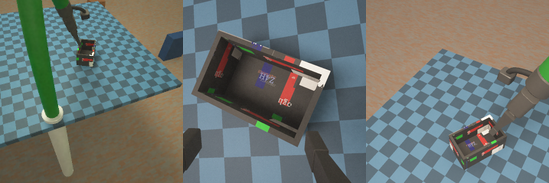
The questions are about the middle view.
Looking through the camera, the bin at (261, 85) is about 28.5 cm away.
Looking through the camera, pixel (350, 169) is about 24.9 cm away.
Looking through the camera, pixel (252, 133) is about 28.4 cm away.
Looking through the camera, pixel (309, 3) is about 28.4 cm away.
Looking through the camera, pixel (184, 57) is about 32.5 cm away.
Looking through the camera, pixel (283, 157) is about 27.0 cm away.
